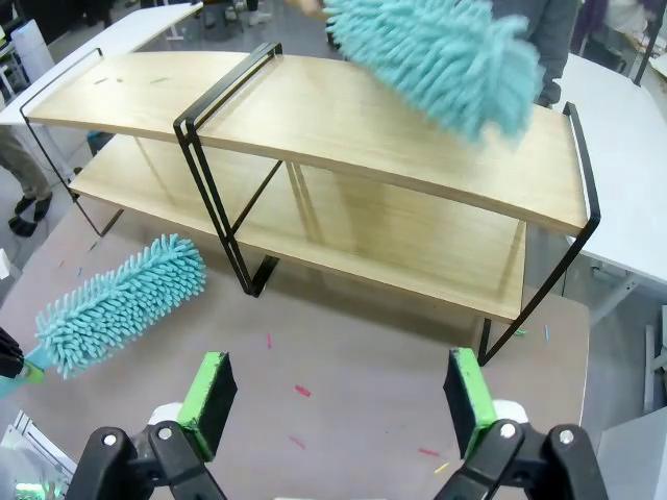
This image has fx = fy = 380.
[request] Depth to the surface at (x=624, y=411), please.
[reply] 1052 mm
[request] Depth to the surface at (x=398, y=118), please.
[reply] 368 mm
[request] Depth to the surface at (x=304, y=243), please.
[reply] 508 mm
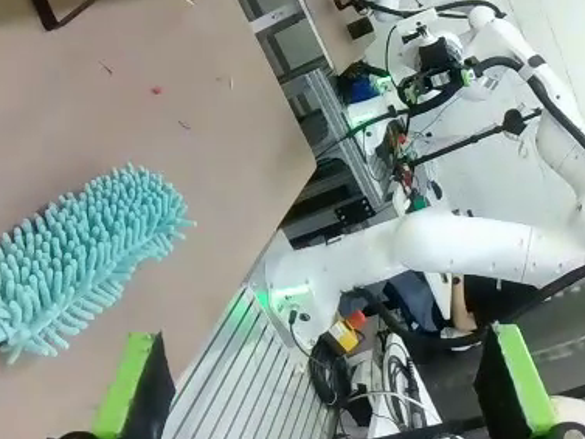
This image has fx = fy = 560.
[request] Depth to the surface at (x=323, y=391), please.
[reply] 1208 mm
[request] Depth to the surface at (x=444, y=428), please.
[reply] 741 mm
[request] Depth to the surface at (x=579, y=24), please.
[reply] 2900 mm
